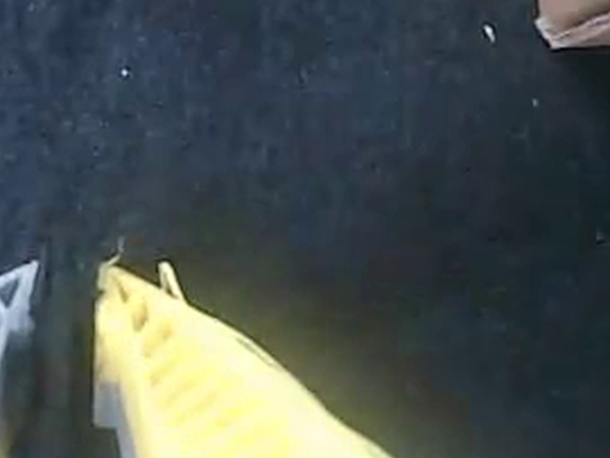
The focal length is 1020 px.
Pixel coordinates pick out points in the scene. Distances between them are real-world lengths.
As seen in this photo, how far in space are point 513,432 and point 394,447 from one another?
0.048 ft

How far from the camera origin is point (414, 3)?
13.0 cm

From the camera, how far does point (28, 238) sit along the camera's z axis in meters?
0.126

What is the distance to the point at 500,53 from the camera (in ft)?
0.430

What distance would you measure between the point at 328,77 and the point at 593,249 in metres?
0.038

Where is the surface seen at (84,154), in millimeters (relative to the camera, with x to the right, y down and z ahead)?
(-27, -9, 126)

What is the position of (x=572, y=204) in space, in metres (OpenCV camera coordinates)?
(0.032, -0.003, 0.132)

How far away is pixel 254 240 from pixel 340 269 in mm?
11

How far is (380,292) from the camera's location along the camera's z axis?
0.427ft

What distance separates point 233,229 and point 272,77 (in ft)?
0.064

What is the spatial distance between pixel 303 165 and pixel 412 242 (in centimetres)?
1.6

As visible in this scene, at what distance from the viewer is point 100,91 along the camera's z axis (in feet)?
0.414

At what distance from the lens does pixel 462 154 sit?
13.1 centimetres

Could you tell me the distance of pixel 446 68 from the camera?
130mm

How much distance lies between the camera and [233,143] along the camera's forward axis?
0.420 feet

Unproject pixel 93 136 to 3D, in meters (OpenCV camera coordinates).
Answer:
(-0.026, -0.011, 0.126)

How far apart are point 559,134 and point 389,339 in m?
0.033

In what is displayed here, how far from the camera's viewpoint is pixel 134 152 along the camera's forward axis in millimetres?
127
